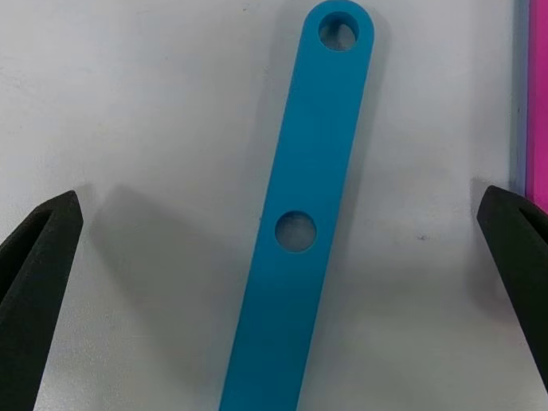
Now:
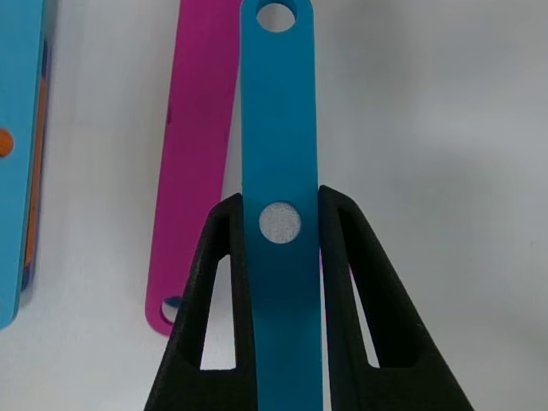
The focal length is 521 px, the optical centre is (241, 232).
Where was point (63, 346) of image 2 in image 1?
out of view
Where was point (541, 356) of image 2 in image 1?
out of view
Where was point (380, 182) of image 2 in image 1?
out of view
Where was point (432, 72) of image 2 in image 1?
out of view
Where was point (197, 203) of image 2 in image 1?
out of view
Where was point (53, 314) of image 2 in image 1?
out of view
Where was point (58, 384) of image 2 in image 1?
out of view
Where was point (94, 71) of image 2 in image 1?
out of view
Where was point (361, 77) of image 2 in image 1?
out of view
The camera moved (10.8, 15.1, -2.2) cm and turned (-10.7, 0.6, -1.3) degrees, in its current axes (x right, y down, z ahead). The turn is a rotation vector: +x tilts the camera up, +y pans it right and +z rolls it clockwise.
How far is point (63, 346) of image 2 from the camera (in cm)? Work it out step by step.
Same point in image 1: out of view, so can't triangulate
Estimated depth ≈ 17.7 cm
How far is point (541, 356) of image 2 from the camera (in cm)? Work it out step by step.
Same point in image 1: out of view, so can't triangulate
Estimated depth ≈ 17.4 cm
